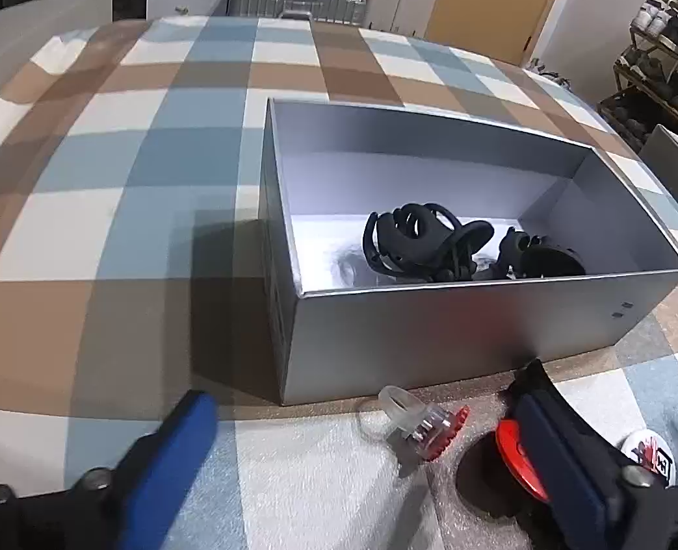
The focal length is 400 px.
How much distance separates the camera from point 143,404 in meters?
0.125

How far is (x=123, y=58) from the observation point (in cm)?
30.1

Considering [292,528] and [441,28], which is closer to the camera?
[292,528]

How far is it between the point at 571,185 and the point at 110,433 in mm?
264

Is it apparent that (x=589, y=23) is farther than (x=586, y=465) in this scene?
Yes

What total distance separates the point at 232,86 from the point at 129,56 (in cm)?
13.6

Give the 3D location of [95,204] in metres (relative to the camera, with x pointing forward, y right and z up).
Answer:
(0.180, -0.128, 0.037)

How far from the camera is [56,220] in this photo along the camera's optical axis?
16.9 centimetres

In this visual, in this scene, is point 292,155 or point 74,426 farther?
point 292,155

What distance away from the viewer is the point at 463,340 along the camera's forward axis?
0.406ft

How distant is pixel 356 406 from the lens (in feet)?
0.459

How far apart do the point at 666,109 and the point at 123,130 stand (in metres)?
1.672

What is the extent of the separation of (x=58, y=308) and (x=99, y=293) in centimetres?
2.0

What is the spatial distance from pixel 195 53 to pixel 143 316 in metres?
0.294

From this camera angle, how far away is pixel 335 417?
0.446 ft

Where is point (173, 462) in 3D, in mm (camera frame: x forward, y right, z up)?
(77, -37, -41)

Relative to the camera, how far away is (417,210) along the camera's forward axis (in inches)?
6.68

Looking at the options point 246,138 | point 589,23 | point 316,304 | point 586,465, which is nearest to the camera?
point 586,465

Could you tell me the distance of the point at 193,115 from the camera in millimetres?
247

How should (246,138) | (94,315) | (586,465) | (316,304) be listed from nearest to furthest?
(586,465) < (316,304) < (94,315) < (246,138)

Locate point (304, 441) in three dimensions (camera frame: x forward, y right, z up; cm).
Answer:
(12.8, -1.2, -5.7)

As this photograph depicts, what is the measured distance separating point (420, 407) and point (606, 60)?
7.476ft

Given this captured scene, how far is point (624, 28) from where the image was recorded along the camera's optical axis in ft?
4.437
